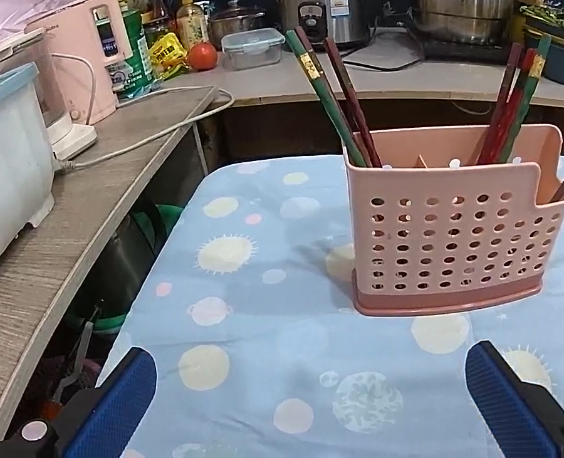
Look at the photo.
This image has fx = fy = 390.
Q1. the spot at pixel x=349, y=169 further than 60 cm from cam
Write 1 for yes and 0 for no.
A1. 0

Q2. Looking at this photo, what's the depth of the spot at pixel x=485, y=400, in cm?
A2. Approximately 8.9 cm

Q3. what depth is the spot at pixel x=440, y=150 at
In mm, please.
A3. Approximately 288 mm

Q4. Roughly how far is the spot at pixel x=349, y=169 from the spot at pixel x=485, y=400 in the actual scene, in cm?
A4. Approximately 18.1 cm

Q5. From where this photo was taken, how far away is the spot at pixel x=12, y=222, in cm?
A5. Approximately 34.9 cm

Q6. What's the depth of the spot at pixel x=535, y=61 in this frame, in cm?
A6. Approximately 22.6 cm

